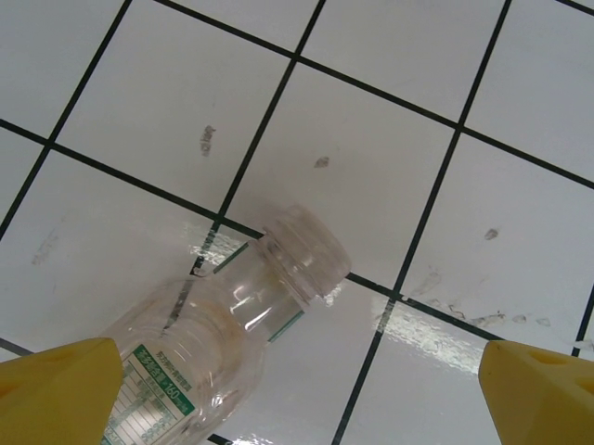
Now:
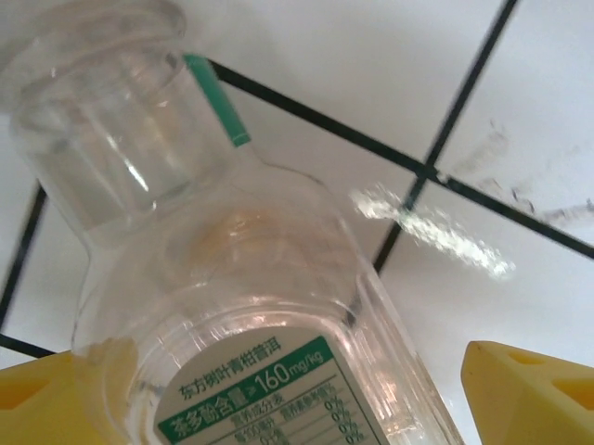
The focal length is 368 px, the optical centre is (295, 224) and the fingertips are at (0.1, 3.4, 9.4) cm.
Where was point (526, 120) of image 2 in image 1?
[450, 264]
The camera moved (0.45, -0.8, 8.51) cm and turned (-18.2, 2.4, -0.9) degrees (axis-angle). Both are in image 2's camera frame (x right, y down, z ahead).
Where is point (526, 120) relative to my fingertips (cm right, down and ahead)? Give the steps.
Match in image 1: (450, 264)
Lens distortion: small
With the camera's turn undone = (450, 264) rotated by (18.2, -2.4, 0.9) degrees = (435, 148)
Shift in x = 435 − 526 = -91 px
Pixels from centre = 435 − 295 = 140 px
Depth = (focal length × move right − pixels from centre × move ahead) ÷ shift = (368 × 0.45 − 140 × 8.51) ÷ (-91) = (165.6 − 1191.4) ÷ (-91) = -1025.8 ÷ (-91) = 11.3 cm
Right of the camera = (x − centre x) × depth ÷ focal length = (526 − 295) × 11.3 ÷ 368 = 7.1 cm
Down from the camera = (y − centre y) × depth ÷ focal length = (120 − 224) × 11.3 ÷ 368 = -3.2 cm
From the fingertips = (right, down, depth) − fingertips = (7.1, -3.2, 11.3) − (0.1, 3.4, 9.4) = (7.0, -6.6, 1.9) cm
Between the fingers? no
